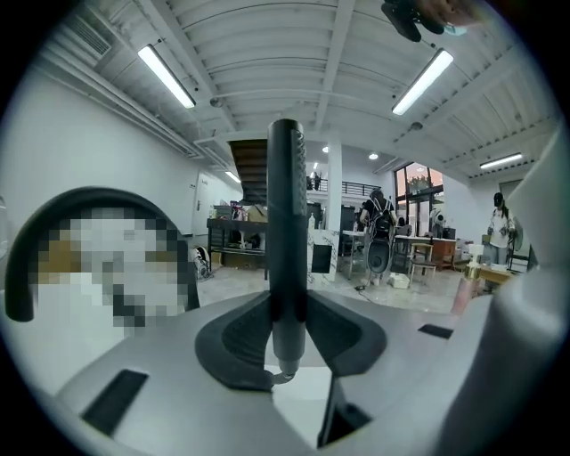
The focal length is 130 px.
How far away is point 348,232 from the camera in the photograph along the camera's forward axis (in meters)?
2.224

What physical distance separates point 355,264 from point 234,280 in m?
2.158

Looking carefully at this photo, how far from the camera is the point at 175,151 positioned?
2408 mm

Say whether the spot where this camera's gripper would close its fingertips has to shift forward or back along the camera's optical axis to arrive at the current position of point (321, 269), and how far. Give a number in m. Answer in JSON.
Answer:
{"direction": "forward", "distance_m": 1.733}

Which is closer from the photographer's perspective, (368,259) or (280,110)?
(368,259)

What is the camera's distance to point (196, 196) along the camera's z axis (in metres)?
3.428

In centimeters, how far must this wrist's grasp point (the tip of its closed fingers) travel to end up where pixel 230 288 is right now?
169.4

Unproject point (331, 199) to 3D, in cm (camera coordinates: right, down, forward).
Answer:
(79.6, -47.3, 224.4)

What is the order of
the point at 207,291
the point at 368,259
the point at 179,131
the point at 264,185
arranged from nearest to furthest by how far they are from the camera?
1. the point at 207,291
2. the point at 368,259
3. the point at 179,131
4. the point at 264,185

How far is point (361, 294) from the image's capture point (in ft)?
4.864

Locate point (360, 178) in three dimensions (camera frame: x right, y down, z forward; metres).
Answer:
(3.985, -2.608, 6.449)

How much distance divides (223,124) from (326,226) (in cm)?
291.5

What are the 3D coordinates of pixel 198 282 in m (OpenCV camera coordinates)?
(-1.127, 0.718, 1.473)

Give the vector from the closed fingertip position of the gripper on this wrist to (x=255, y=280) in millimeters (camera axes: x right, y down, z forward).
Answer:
(-448, 707, 1706)

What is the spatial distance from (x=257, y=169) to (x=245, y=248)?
219.6 cm

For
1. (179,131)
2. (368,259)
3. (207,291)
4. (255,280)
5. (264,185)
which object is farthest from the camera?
(264,185)

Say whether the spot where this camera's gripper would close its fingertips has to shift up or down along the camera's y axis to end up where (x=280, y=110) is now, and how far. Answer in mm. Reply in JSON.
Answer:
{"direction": "up", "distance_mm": 2080}

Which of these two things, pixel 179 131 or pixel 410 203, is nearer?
pixel 179 131

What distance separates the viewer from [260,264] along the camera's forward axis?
2.300m

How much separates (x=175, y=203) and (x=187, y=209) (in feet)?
1.478

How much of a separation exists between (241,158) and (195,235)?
2565 mm

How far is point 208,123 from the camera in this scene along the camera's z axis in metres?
2.112

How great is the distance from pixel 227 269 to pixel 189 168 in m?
2.956

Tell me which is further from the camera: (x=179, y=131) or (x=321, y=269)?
(x=179, y=131)

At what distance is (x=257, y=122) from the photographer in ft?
7.264

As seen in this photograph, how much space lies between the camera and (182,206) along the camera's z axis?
2.939 metres

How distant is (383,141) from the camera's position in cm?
222.2
